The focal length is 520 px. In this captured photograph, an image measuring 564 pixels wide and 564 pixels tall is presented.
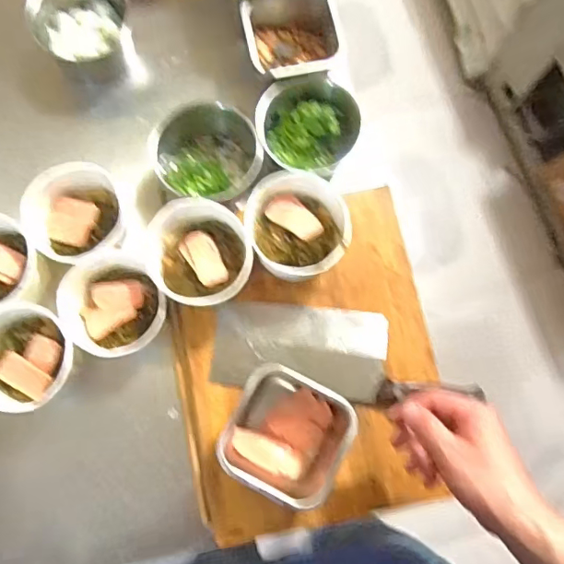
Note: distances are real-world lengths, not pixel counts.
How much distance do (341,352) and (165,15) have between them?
0.574m

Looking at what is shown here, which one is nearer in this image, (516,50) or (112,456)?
(112,456)

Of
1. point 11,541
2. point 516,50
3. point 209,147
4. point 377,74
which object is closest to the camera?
point 11,541

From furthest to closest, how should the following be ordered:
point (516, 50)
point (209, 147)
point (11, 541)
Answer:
1. point (516, 50)
2. point (209, 147)
3. point (11, 541)

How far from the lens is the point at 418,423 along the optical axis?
46.9 centimetres

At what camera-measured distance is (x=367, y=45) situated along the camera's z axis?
1655 mm

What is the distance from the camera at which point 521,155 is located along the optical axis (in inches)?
63.55

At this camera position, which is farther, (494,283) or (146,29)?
(494,283)

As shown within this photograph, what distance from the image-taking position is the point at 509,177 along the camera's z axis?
1.612 meters

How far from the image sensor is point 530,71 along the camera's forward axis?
1.443 m

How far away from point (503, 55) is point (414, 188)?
0.442 meters

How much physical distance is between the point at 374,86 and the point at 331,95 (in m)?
1.141

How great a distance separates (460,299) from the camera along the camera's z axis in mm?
1643

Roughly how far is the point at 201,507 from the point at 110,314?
25.5cm

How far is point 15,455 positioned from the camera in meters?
0.624

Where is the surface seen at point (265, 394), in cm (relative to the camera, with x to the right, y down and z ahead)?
(-2.0, 13.4, 61.7)

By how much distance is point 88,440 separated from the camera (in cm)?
64.0

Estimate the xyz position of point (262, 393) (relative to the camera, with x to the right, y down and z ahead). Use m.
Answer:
(-0.024, 0.133, 0.617)

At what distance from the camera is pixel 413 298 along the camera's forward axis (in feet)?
2.184

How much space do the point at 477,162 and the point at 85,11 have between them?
1.261 m

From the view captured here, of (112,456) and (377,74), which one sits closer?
(112,456)

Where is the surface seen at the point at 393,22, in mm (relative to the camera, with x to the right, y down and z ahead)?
(341, -798, 1608)

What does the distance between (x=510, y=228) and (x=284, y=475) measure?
4.139ft
